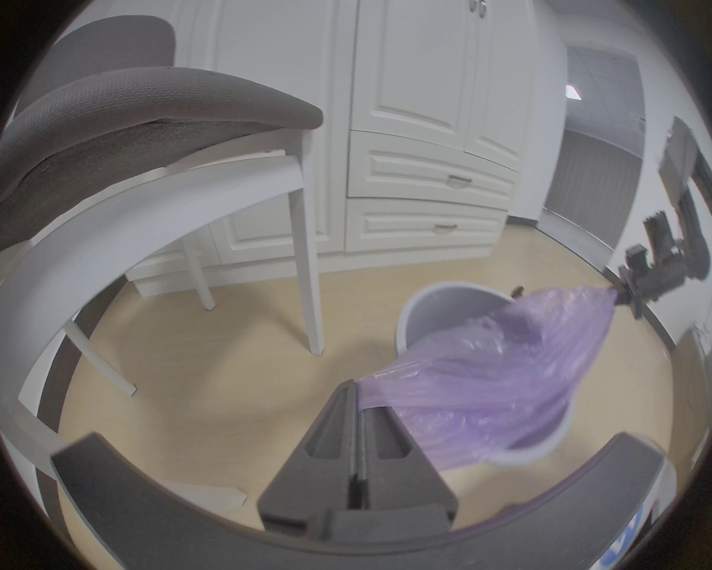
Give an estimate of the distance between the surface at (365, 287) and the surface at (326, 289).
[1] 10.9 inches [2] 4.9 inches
2

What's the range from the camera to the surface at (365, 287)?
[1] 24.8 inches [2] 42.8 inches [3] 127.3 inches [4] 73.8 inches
1

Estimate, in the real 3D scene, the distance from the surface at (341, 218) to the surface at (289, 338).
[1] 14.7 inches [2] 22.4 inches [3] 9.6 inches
1

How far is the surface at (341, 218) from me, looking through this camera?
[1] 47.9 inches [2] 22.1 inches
2

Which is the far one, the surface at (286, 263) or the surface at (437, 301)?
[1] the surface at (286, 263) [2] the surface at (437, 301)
1

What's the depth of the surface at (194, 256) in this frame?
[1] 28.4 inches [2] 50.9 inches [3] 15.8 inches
3

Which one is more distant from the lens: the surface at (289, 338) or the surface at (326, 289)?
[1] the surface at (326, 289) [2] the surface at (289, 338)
1

